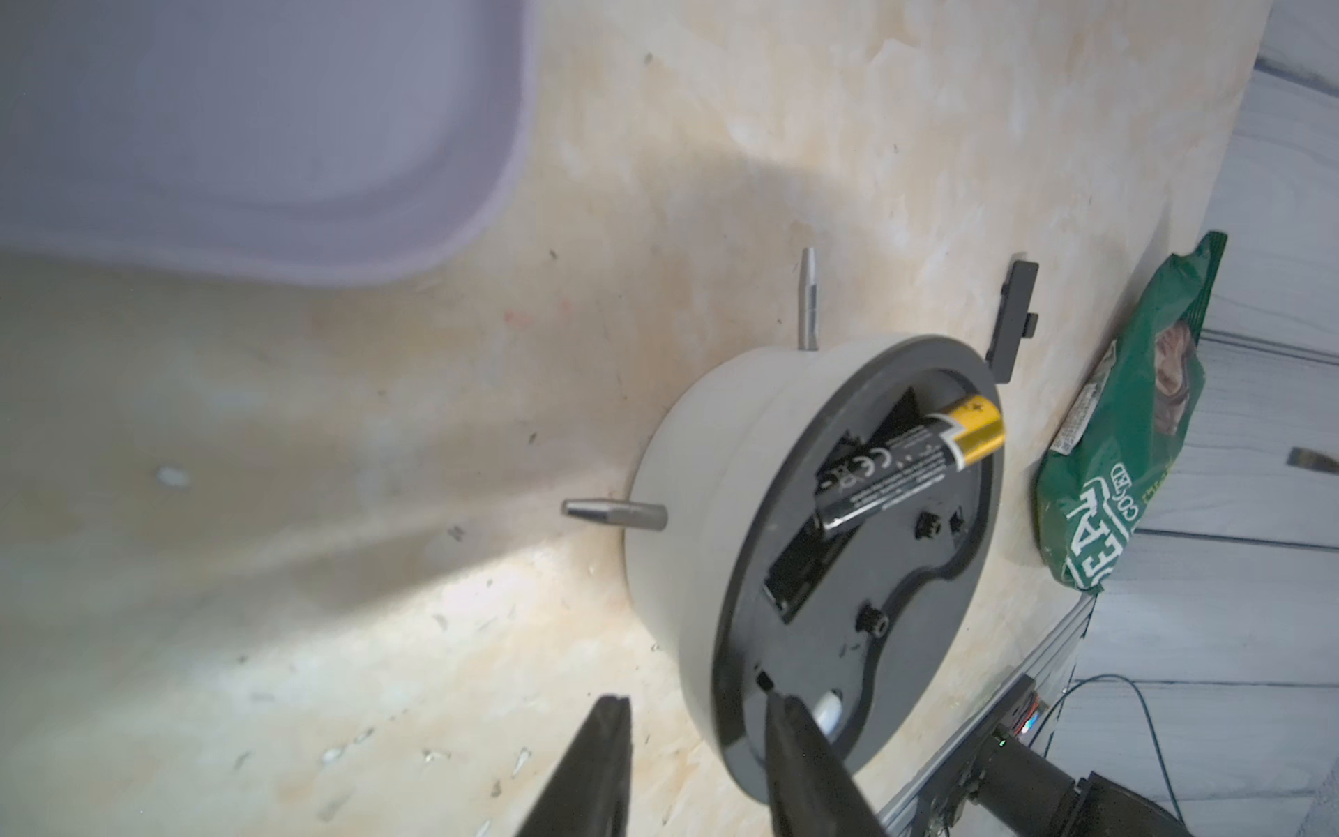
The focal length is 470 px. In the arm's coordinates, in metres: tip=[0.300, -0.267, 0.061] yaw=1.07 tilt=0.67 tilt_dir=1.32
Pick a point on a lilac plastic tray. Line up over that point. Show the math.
Lilac plastic tray: pixel (281, 141)
Where the gripper would land: (683, 705)
Error right in the picture ≈ -0.044 m
Error up in the picture ≈ 0.095 m
Picture right, in the arm's axes = (cos(yaw), sin(yaw)) = (cos(1.07), sin(1.07)) = (0.480, 0.877)
Picture up, in the arm's axes = (-sin(yaw), cos(yaw)) = (-0.877, 0.480)
Move = error right · picture right + error up · picture up = -0.044 · (0.480, 0.877) + 0.095 · (-0.877, 0.480) = (-0.104, 0.007) m
Target = tip + move = (0.300, -0.267) + (-0.104, 0.007) = (0.196, -0.260) m
Distance to move = √((-0.104)² + 0.007²) = 0.104 m
Lined up to begin with (within 0.02 m)? 0.104 ≥ 0.02, so no
